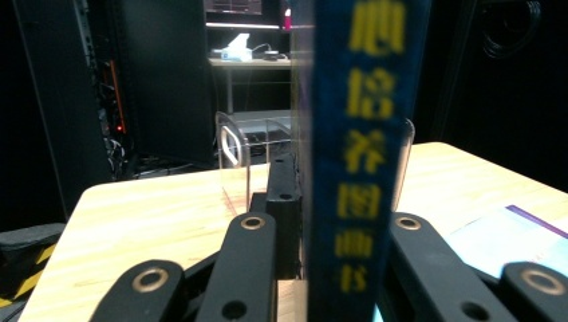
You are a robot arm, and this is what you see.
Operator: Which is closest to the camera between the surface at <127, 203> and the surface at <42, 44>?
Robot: the surface at <127, 203>
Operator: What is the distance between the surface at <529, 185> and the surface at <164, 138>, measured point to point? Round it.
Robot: 6 ft
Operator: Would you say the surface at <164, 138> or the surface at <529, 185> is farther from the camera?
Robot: the surface at <164, 138>
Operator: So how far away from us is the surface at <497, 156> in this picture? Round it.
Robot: 5 ft
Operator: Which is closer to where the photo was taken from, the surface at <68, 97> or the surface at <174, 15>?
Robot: the surface at <68, 97>
